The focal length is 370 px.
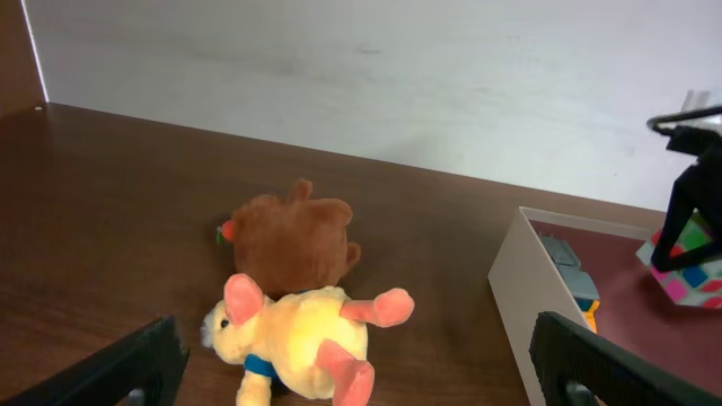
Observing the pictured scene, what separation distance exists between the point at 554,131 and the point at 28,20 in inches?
32.99

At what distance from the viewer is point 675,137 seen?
311mm

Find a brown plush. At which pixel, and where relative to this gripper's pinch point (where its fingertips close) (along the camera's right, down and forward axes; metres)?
(291, 238), offset (-0.055, -0.006, 0.196)

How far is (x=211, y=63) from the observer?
22.40 inches

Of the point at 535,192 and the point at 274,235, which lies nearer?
the point at 274,235

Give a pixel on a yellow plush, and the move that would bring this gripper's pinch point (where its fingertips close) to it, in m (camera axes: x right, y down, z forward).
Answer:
(299, 340), offset (-0.036, 0.048, 0.123)

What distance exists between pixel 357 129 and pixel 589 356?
1.826 ft

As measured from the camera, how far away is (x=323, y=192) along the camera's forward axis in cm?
50.3

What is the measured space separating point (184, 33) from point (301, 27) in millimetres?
181

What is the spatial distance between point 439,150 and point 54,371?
1.770 feet

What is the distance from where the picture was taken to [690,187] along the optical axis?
0.272m

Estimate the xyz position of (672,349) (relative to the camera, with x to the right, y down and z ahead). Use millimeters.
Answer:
(299, 140, 348)

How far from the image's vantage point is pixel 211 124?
618mm

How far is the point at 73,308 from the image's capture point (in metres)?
0.282

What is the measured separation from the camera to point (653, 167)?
605mm

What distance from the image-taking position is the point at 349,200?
497 mm

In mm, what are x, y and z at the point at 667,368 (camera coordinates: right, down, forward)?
(279, 150, 331)

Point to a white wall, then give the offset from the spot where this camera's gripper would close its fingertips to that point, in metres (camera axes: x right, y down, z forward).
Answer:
(395,79), offset (0.052, -0.224, 0.467)

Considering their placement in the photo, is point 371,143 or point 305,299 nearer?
point 305,299
